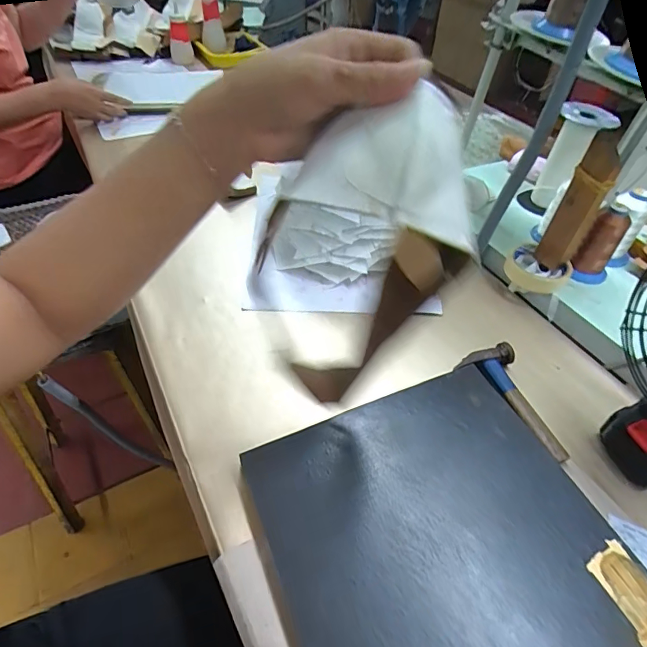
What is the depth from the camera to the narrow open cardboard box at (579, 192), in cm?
59.8
